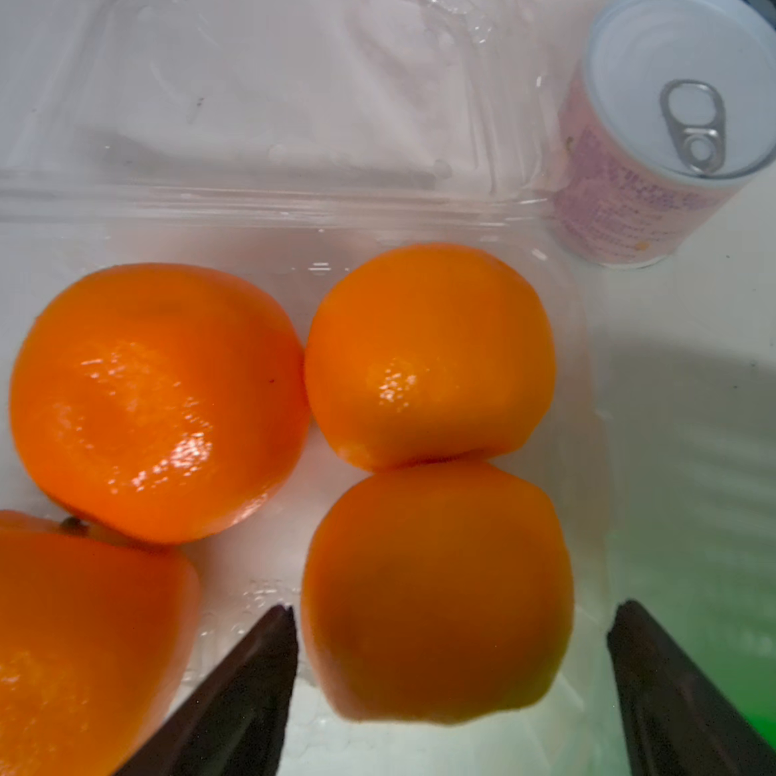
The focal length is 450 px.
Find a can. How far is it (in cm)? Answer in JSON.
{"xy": [680, 111], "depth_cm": 14.8}
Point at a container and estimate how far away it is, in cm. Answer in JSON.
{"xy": [265, 128], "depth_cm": 19.9}
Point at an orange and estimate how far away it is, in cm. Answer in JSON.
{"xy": [158, 403], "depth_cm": 10.9}
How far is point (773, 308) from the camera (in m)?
0.204
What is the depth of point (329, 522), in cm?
10.8
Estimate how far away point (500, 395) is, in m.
0.115
